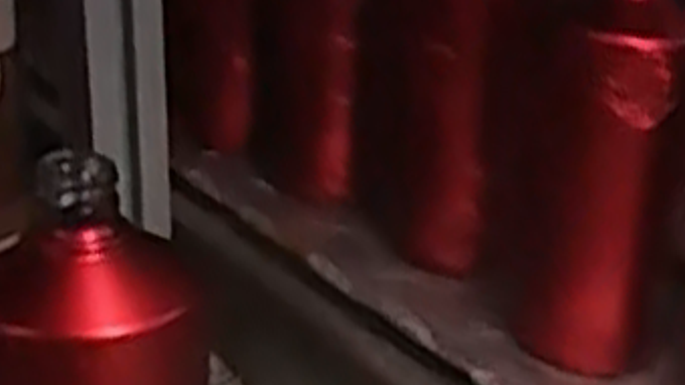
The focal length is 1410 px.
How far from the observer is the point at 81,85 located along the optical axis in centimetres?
81.3

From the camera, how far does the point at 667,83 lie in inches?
27.46

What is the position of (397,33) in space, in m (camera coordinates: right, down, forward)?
(0.037, -0.106, 0.940)

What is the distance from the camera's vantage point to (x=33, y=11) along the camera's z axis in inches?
30.58

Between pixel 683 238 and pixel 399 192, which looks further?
pixel 399 192

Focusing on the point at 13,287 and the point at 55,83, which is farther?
the point at 55,83

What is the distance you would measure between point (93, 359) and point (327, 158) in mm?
592

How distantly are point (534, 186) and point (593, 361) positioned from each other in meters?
0.139

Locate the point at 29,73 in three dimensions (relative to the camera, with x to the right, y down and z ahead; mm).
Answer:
(-169, -64, 764)

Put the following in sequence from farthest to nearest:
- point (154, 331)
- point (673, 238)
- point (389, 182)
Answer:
point (389, 182) > point (673, 238) > point (154, 331)

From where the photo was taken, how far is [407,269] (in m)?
0.897

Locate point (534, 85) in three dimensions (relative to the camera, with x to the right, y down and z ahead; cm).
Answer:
(11.3, -6.3, 83.0)

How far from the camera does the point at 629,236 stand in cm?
73.0

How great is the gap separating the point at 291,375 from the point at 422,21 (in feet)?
0.861

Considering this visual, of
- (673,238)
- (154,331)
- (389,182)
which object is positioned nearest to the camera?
(154,331)

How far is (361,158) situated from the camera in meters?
0.951

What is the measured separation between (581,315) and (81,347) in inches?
15.32

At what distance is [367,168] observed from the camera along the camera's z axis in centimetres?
92.8

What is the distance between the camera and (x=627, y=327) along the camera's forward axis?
2.378 feet

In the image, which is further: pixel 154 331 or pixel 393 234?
pixel 393 234

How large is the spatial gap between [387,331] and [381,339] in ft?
0.046

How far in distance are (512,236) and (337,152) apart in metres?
0.193

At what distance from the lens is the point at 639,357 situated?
0.718 meters
